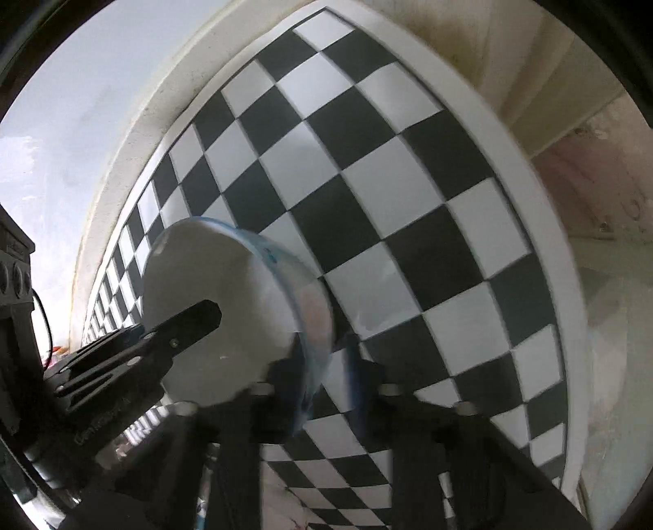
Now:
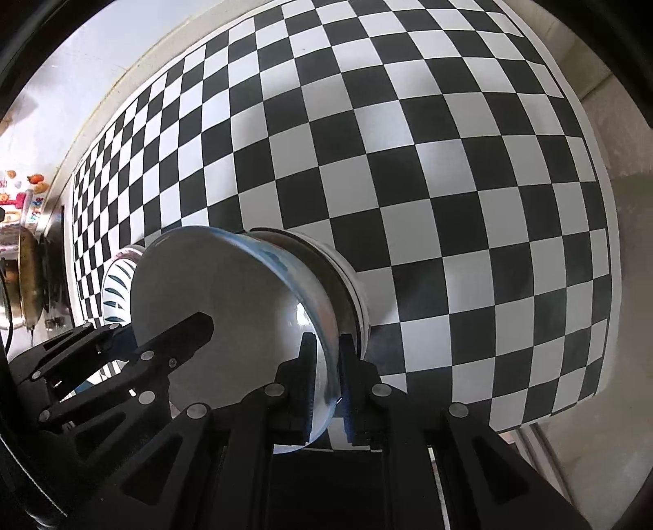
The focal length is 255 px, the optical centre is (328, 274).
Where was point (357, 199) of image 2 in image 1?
[279, 453]
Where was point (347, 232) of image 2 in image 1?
[283, 468]
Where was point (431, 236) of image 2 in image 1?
[336, 476]
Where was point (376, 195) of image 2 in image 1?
[289, 453]
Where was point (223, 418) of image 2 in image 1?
on the gripper
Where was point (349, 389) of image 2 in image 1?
on the gripper
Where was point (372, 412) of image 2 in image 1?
on the gripper
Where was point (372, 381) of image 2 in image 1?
on the gripper
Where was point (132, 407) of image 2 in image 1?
on the gripper
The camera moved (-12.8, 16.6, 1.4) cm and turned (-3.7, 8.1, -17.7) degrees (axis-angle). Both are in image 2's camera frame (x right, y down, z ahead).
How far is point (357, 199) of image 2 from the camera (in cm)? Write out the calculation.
Same point in image 1: (279, 453)
Lens distortion: too large to triangulate
Depth by eye ≈ 15.8 cm
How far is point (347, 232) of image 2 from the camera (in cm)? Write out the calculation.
Same point in image 1: (283, 468)
Lens distortion: too large to triangulate
Depth by eye ≈ 16.2 cm
